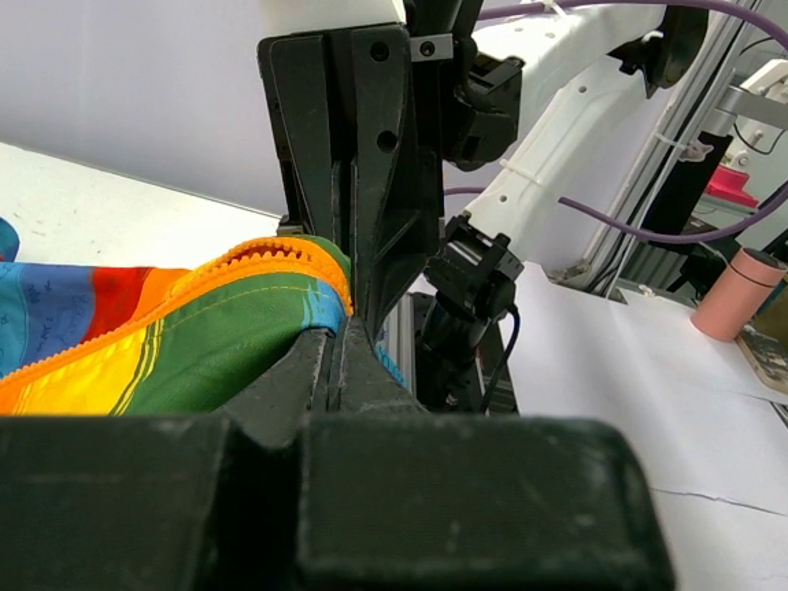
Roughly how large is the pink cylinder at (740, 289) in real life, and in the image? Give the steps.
Actual size ≈ 14.0 cm
Endpoints: (706, 333), (768, 255)
Size in the image = sqrt((768 - 706)^2 + (333 - 255)^2) = 100 px
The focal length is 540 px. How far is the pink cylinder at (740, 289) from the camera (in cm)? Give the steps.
Depth = focal length * actual size / size in the image = 540 * 14.0 / 100 = 75.6 cm
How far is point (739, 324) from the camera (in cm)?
78.7
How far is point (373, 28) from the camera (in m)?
0.20
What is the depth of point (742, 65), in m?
0.66
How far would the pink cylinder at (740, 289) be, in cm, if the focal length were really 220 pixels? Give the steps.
Depth = focal length * actual size / size in the image = 220 * 14.0 / 100 = 30.8 cm
